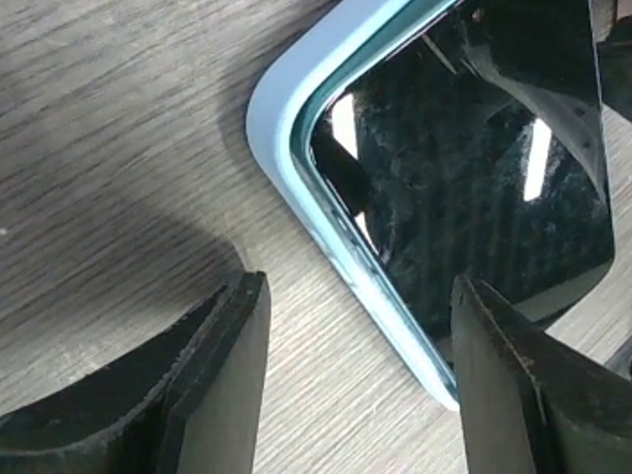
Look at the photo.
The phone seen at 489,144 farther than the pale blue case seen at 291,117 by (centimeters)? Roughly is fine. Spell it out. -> Three centimetres
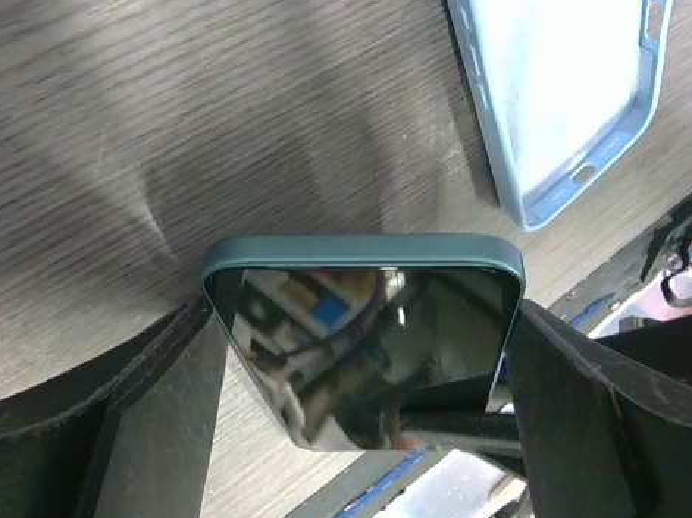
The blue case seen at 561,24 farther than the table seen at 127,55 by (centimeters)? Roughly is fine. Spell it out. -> Six centimetres
